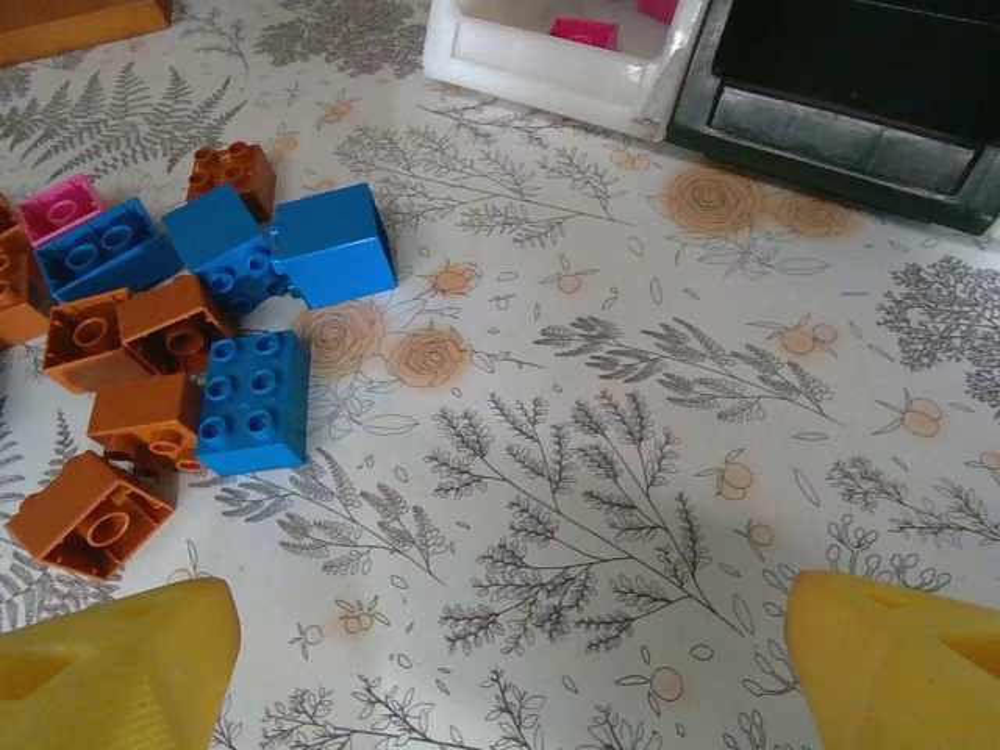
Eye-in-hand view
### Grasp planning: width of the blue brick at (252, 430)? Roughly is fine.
34 millimetres

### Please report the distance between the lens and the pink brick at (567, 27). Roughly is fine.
296 millimetres

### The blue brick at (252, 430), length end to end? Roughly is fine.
48 millimetres

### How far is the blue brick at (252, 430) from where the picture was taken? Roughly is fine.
207 millimetres

